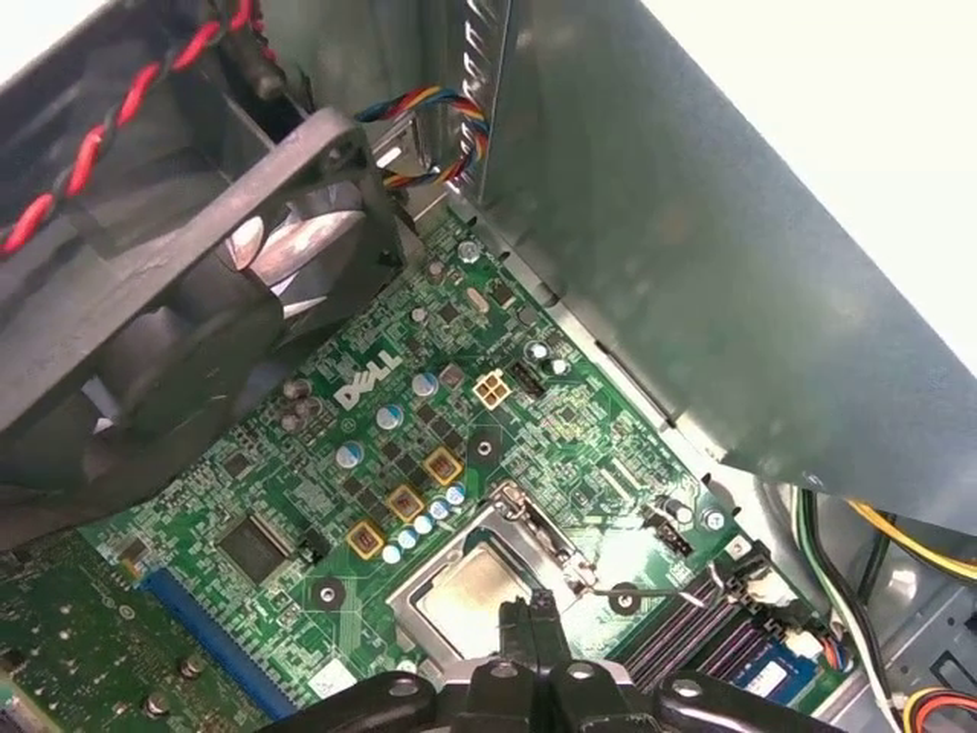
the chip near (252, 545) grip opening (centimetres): 2.0
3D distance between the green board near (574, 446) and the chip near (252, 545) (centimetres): 11.9
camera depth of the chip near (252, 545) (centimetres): 20.9
